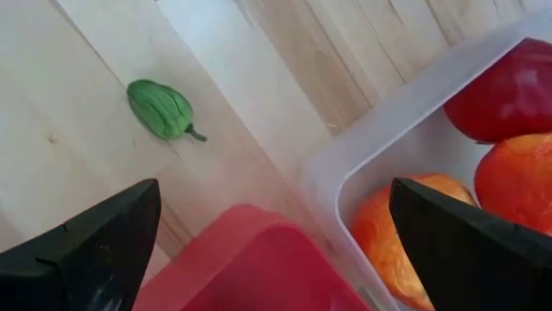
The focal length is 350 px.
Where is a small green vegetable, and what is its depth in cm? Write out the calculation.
Position in the image: (161, 108)
Edges: (150, 129), (183, 97)
Span in the image = √((183 - 150)² + (129 - 97)²) = 46 px
Physical span ≈ 2.5 cm
Distance = focal length × physical span / span in the image = 350 × 2.5 / 46 = 19.0 cm
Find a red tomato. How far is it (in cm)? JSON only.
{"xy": [517, 101], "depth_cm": 19.4}
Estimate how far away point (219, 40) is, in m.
0.210
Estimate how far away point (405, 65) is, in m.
0.243
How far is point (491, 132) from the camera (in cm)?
20.6
